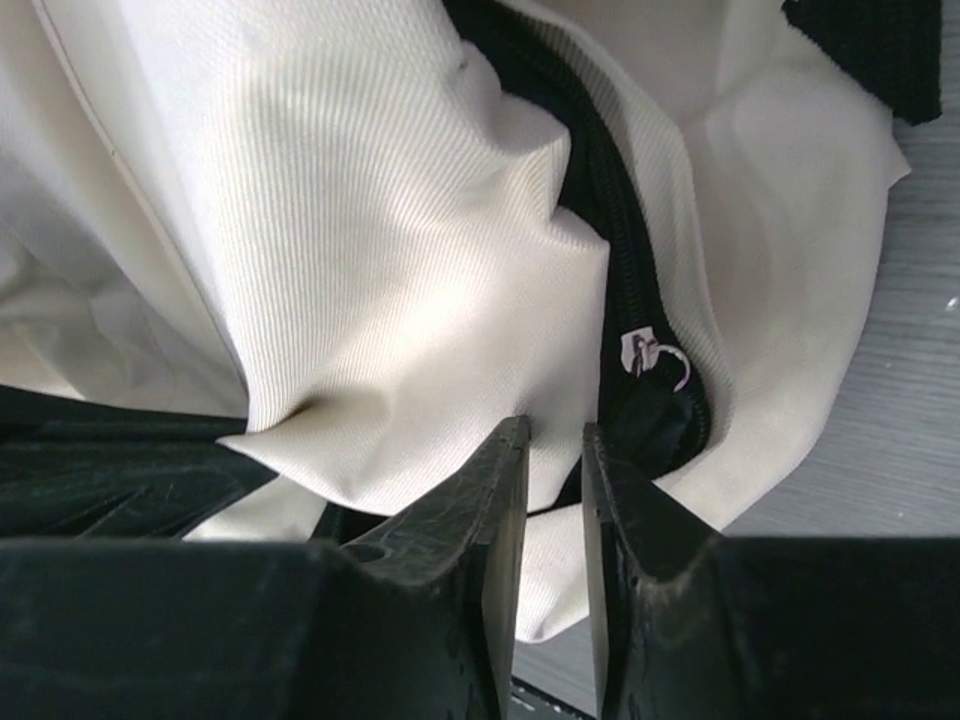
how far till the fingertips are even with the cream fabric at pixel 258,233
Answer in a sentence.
The forward distance from the fingertips along the tool axis to the cream fabric at pixel 258,233 is 19 millimeters.
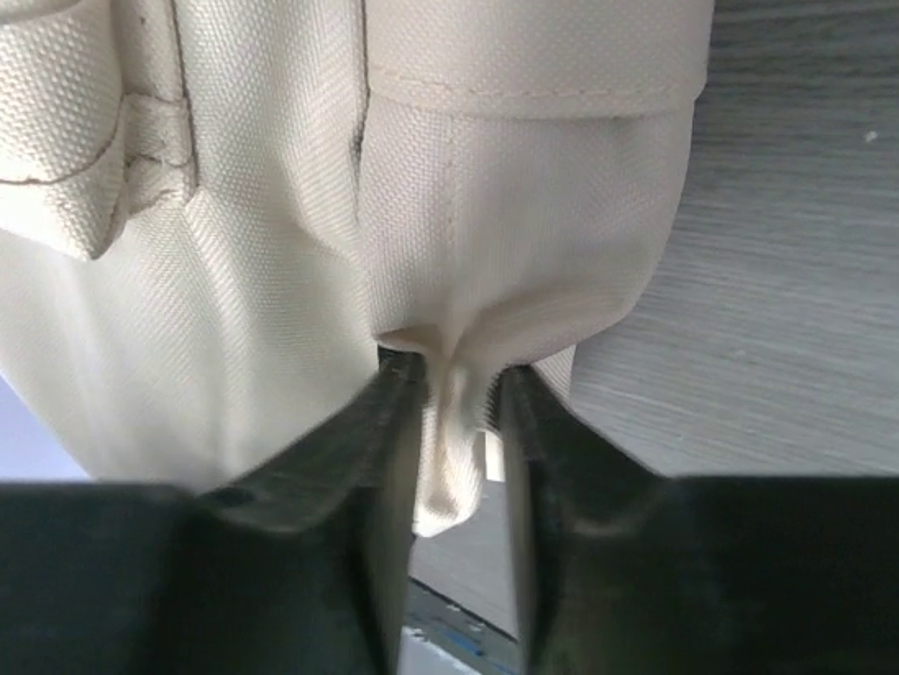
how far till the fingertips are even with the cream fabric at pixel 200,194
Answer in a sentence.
The forward distance from the fingertips along the tool axis to the cream fabric at pixel 200,194 is 19 millimeters.
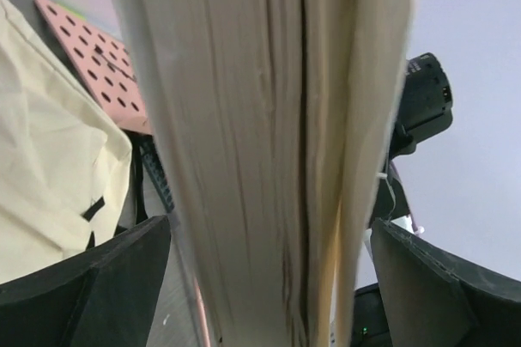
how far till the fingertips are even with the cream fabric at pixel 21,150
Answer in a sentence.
The forward distance from the fingertips along the tool axis to the cream fabric at pixel 21,150 is 170 millimeters.
